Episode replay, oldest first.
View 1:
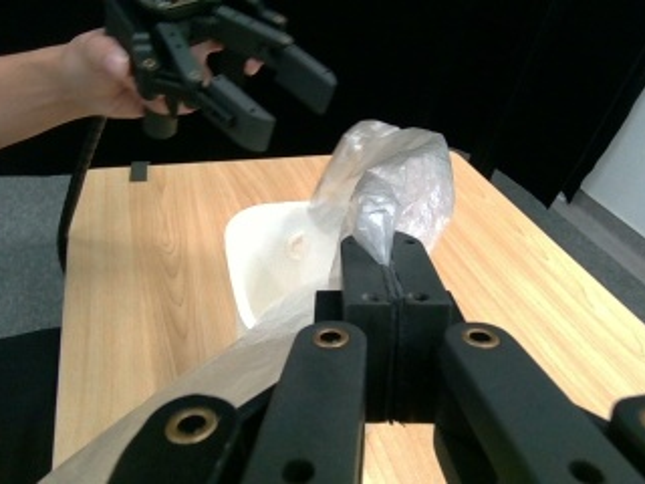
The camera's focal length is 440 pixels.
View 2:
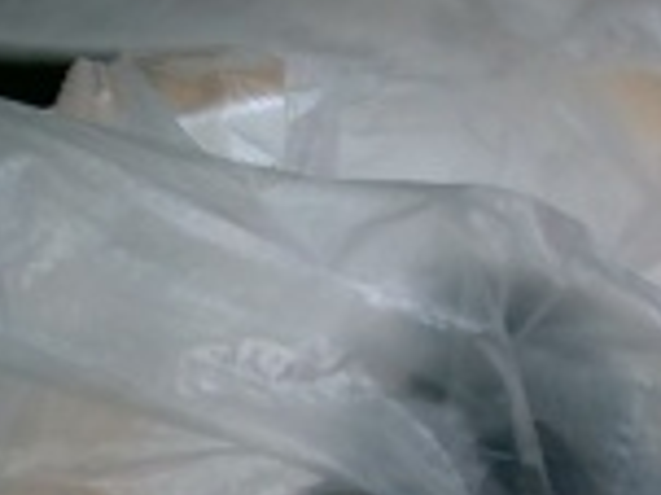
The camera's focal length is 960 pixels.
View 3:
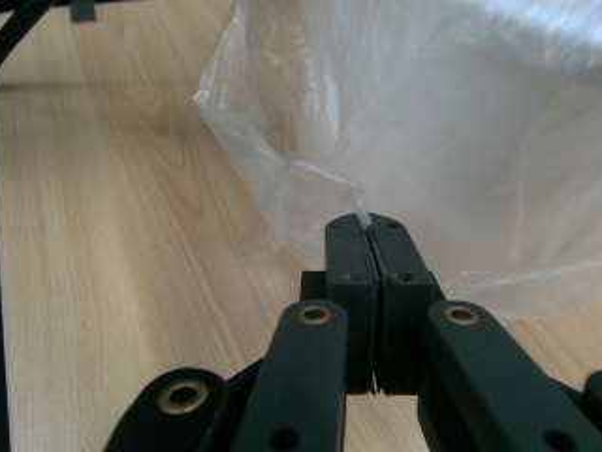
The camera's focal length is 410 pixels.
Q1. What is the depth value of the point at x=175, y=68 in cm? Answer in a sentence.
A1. From the viewpoint of this photo, the point at x=175, y=68 is 33.9 cm away.

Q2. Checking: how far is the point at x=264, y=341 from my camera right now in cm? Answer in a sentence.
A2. The image puts the point at x=264, y=341 at a depth of 19.0 cm.

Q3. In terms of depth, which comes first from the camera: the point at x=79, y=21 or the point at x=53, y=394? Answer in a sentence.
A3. For the point at x=79, y=21 versus the point at x=53, y=394, closer to the camera is the point at x=53, y=394.

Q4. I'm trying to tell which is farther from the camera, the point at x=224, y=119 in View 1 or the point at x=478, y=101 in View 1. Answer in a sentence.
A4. For the point at x=224, y=119 in View 1 versus the point at x=478, y=101 in View 1, the deeper object is the point at x=478, y=101 in View 1.

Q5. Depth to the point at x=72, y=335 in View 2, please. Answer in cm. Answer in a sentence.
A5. The image puts the point at x=72, y=335 in View 2 at a depth of 9.1 cm.

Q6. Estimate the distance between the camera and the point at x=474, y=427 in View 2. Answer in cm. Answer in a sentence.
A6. The point at x=474, y=427 in View 2 has a depth from the camera of 7.9 cm.

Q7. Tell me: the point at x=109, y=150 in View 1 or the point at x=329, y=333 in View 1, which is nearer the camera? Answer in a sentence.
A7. Between the point at x=109, y=150 in View 1 and the point at x=329, y=333 in View 1, the one that comes first in depth is the point at x=329, y=333 in View 1.

